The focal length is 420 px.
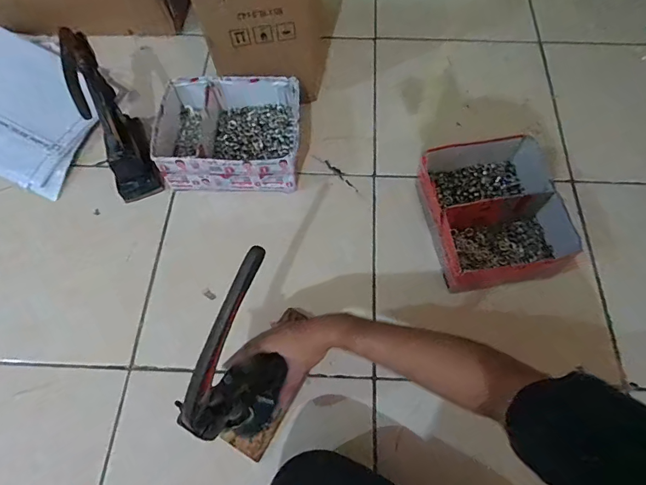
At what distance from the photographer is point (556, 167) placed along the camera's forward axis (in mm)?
849

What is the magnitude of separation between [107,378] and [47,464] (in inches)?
5.58

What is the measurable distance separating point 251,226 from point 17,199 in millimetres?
479

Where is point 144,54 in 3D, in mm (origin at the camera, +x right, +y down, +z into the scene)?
(-435, -460, 1037)

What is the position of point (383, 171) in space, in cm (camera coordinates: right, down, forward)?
(12.7, -14.7, 87.1)

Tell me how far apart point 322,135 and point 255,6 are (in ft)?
0.955

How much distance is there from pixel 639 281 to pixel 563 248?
0.199 m

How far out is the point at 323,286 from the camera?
0.746 metres

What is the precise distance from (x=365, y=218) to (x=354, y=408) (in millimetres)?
342

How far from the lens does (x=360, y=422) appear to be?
661 mm

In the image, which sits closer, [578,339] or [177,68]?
[578,339]

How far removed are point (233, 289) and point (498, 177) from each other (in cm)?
62.5

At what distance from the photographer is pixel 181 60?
40.12 inches

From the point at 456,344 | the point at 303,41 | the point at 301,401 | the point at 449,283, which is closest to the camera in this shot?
the point at 456,344

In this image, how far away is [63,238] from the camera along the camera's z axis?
819mm

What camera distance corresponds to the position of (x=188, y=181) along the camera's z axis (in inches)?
32.33

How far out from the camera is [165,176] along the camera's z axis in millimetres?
821

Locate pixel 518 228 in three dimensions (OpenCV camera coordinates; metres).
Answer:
(0.368, -0.026, 0.775)

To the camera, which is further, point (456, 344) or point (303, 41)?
point (303, 41)

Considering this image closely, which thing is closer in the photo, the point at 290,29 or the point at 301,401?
the point at 301,401

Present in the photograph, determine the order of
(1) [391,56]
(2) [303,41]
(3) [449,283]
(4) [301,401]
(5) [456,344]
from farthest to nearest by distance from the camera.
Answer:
1. (1) [391,56]
2. (2) [303,41]
3. (3) [449,283]
4. (4) [301,401]
5. (5) [456,344]

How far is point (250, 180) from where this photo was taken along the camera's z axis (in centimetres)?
81.6

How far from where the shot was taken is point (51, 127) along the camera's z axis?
86.3 cm
